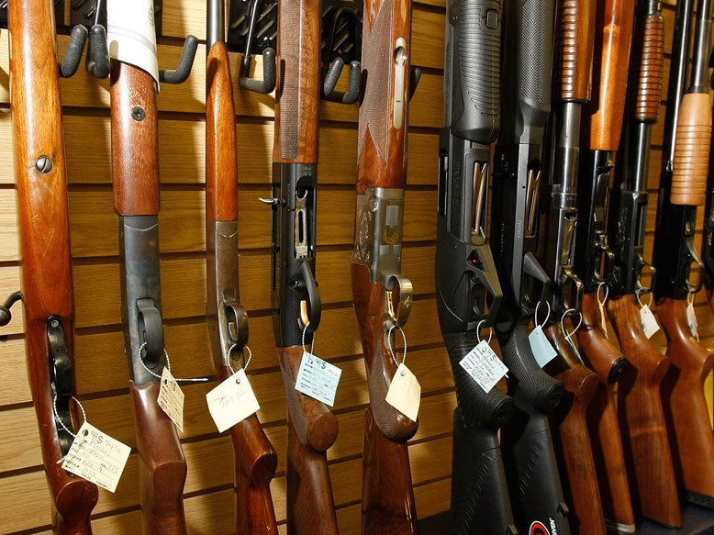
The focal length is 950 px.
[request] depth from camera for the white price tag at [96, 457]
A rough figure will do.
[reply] Somewhere near 96 cm.
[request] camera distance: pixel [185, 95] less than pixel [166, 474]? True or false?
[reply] false
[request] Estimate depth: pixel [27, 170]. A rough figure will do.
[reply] Its depth is about 93 cm.
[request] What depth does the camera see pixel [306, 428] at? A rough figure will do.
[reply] Somewhere near 106 cm.
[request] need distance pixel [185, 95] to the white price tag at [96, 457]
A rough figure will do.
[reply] 43 cm or so.
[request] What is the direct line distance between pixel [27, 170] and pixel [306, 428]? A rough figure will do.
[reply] I get 39 cm.
